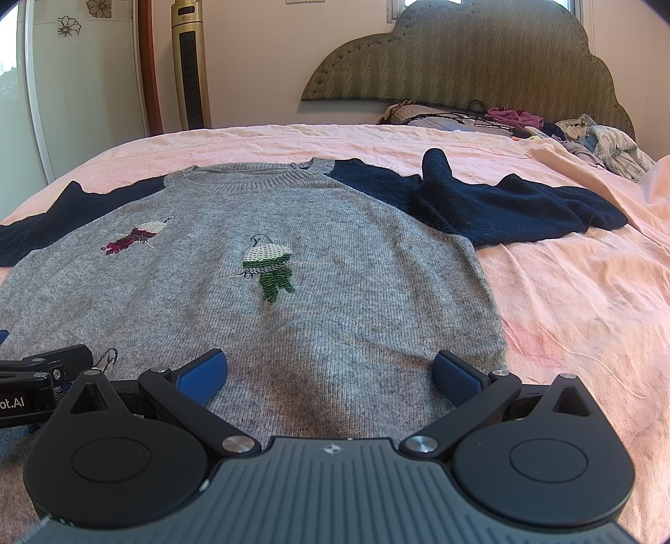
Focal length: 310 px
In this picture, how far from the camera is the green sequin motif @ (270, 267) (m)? Around 0.204 m
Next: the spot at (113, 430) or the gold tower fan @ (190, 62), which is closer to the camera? The spot at (113, 430)
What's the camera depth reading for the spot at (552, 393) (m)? Around 0.068 m
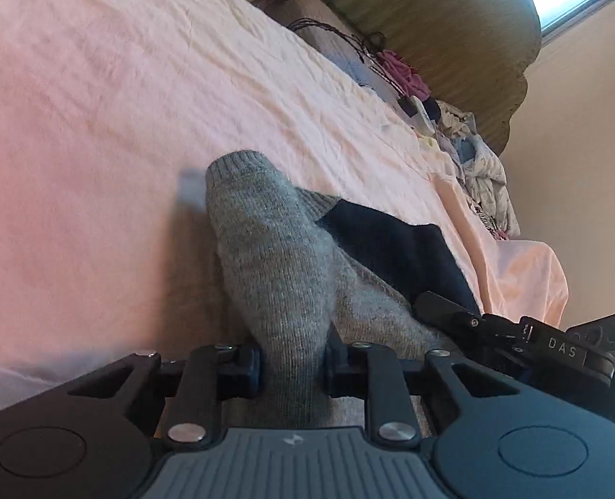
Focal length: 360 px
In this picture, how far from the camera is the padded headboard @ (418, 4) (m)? Around 1.140 m
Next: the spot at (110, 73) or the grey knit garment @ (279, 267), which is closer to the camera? The grey knit garment @ (279, 267)
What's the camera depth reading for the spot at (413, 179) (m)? Around 0.544 m
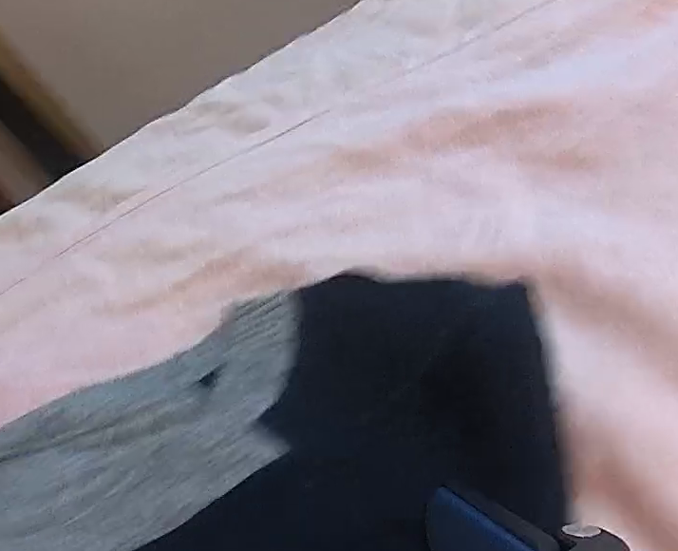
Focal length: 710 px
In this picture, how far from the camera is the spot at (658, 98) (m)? Around 0.224 m
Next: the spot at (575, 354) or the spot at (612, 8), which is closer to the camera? The spot at (575, 354)
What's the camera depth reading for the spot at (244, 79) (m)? Around 0.491 m
